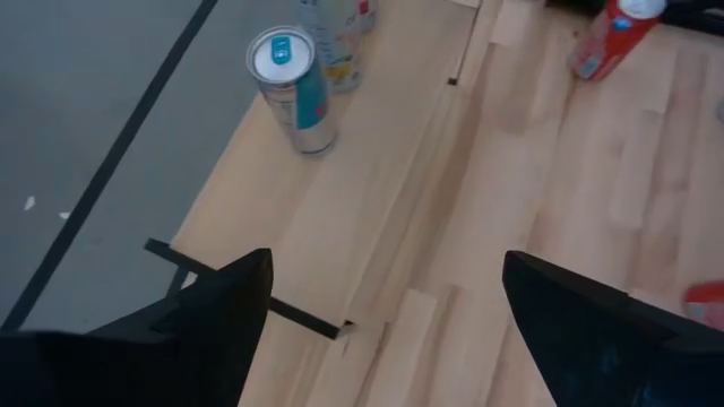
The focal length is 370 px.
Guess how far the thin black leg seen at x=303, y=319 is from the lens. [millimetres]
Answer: Around 313 millimetres.
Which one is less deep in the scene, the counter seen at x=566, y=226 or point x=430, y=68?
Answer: Point x=430, y=68 sits closer.
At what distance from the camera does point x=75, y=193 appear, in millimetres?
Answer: Estimated at 1492 millimetres.
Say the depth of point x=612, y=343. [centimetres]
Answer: Estimated at 6.8 centimetres.
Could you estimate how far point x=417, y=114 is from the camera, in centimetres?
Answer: Around 39.9 centimetres.
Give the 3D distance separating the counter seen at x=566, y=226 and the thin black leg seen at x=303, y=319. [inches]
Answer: It's about 15.1 inches.
